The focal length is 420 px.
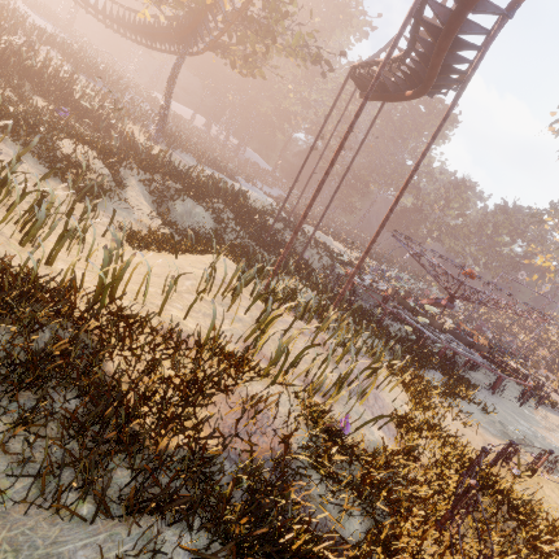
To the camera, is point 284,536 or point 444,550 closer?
point 284,536

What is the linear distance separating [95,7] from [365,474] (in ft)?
146

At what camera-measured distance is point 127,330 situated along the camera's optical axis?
254 inches

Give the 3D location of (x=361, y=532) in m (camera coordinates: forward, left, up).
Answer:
(5.84, -1.24, -3.84)

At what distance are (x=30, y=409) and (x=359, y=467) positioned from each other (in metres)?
5.47

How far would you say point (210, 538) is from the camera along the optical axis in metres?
3.79

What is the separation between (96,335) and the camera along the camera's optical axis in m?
5.66

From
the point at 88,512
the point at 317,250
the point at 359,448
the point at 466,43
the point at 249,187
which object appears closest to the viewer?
the point at 88,512

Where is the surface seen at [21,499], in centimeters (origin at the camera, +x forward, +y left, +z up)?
(335, 211, -182)

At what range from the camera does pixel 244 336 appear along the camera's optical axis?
353 inches

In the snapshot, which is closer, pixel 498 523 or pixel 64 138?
pixel 498 523

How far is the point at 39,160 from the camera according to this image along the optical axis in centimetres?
1289

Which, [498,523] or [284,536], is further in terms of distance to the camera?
[498,523]

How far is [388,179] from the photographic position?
80056 mm

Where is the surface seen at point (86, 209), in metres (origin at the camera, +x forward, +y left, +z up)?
(11.85, 5.21, 1.81)

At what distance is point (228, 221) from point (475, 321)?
36.1 m

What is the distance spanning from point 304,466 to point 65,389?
10.8 ft

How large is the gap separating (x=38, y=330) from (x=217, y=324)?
3.70 metres

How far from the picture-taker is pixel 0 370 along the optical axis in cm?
475

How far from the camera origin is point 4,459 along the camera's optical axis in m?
3.85

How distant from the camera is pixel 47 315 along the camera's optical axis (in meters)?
5.95

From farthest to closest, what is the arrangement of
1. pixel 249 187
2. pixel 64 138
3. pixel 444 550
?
pixel 249 187
pixel 64 138
pixel 444 550

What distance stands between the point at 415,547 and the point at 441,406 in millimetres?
6335
